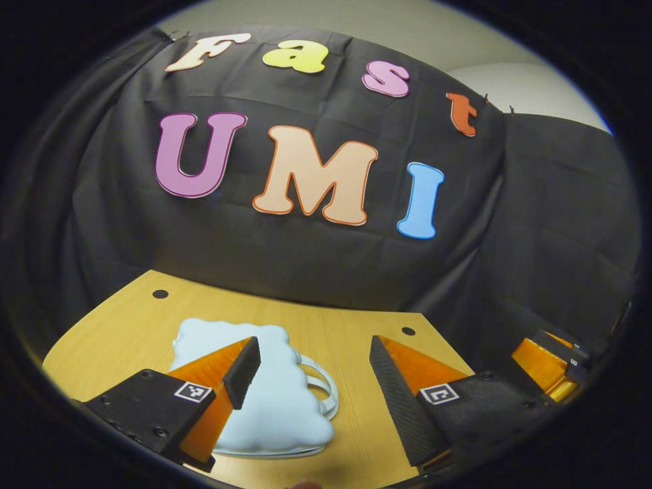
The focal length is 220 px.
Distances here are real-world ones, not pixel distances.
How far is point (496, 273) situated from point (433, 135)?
2.044 ft

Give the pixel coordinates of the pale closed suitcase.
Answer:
(275, 401)

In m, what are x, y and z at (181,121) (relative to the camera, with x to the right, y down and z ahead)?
(-0.431, -0.430, 0.446)

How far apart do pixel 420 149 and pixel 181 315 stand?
0.941 metres

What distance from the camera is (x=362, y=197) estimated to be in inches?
24.44

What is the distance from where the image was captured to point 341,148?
1.880 ft

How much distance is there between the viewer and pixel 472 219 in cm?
71.0

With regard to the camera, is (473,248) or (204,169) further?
(473,248)

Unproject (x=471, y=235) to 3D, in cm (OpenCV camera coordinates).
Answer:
(57.9, -4.5, 72.4)

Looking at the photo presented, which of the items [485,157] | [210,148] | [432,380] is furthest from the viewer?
[485,157]

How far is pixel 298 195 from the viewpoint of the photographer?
23.08 inches

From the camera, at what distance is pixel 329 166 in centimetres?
57.9

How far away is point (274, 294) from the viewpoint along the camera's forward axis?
26.92 inches

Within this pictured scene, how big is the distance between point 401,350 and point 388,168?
2.048 feet

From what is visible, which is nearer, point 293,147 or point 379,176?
point 293,147

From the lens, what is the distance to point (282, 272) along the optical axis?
65.7cm

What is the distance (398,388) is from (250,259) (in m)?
0.612

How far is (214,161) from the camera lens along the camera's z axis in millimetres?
500
